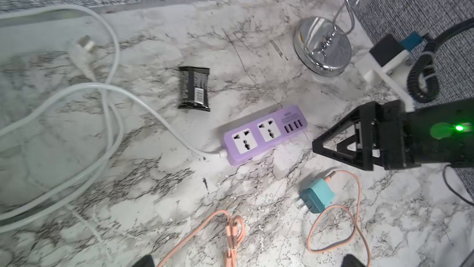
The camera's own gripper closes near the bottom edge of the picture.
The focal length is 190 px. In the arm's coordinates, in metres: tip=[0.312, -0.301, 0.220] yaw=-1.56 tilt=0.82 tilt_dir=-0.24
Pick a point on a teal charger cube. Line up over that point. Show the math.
Teal charger cube: at (318, 196)
Where the gripper would land: (208, 237)
Error right in the image ≈ 0.176 m
Error up in the image ≈ 0.058 m
Image right, in the arm's axes = (cos(yaw), sin(yaw)) = (cos(-1.56), sin(-1.56)) = (0.011, -1.000)
Image up, in the arm's axes = (-sin(yaw), cos(yaw)) = (1.000, 0.011)
Move = error right · image right + error up · image up = 0.176 · (0.011, -1.000) + 0.058 · (1.000, 0.011) = (0.060, -0.175) m
Target = tip + move = (0.312, -0.301) + (0.060, -0.175) = (0.372, -0.476) m
Length of the move = √(0.060² + (-0.175)²) = 0.185 m
Lined up already (within 0.02 m)? 0.185 ≥ 0.02, so no
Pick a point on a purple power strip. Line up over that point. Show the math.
Purple power strip: at (258, 136)
Where the gripper would land: (208, 237)
Error right in the image ≈ 0.071 m
Error up in the image ≈ 0.145 m
Image right, in the arm's axes = (cos(yaw), sin(yaw)) = (cos(-1.56), sin(-1.56)) = (0.011, -1.000)
Image up, in the arm's axes = (-sin(yaw), cos(yaw)) = (1.000, 0.011)
Move = error right · image right + error up · image up = 0.071 · (0.011, -1.000) + 0.145 · (1.000, 0.011) = (0.146, -0.069) m
Target = tip + move = (0.312, -0.301) + (0.146, -0.069) = (0.458, -0.370) m
Length of the move = √(0.146² + (-0.069)²) = 0.161 m
Lined up already (within 0.02 m)? 0.161 ≥ 0.02, so no
